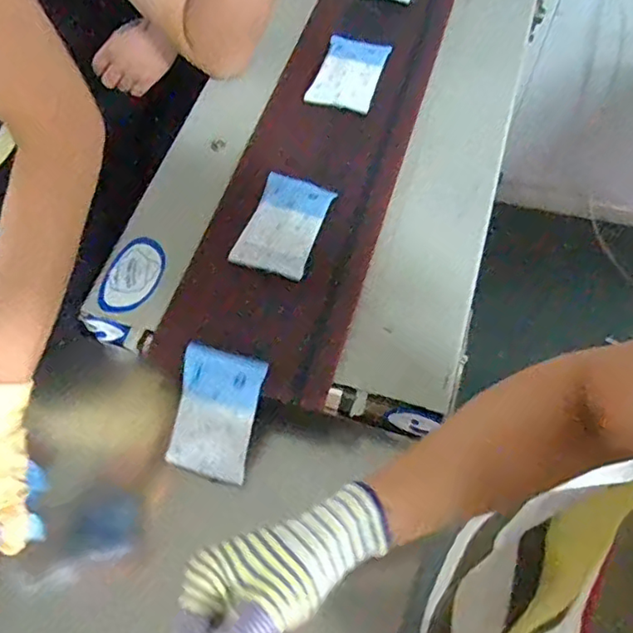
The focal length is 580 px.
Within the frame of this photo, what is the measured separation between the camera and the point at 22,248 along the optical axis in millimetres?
463

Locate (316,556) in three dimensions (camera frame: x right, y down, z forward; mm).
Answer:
(0, 139, 338)

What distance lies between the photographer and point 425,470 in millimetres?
437

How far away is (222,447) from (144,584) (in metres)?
0.334

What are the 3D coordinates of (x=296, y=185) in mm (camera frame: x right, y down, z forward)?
(-24, -159, 709)

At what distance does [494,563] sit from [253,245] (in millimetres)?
408

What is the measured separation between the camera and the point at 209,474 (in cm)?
62.3

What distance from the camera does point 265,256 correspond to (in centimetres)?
65.8

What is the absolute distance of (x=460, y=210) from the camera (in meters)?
0.680

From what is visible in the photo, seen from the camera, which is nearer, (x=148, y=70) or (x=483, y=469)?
(x=483, y=469)

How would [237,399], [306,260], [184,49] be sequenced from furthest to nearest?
[184,49]
[306,260]
[237,399]

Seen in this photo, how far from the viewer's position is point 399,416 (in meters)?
0.635

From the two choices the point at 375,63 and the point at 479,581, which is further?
the point at 375,63

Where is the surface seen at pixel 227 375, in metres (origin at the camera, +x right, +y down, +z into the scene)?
(-0.092, 0.061, 0.597)

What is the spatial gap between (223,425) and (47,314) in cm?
21.2

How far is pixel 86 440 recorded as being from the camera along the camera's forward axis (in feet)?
2.559

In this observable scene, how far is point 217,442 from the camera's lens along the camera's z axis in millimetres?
608

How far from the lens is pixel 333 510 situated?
358mm

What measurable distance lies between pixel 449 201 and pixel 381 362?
215 mm

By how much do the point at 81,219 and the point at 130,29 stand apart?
17.91 inches

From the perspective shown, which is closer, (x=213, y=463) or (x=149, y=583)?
(x=213, y=463)

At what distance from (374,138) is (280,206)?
0.183 meters

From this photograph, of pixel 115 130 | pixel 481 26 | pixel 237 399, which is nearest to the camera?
pixel 237 399
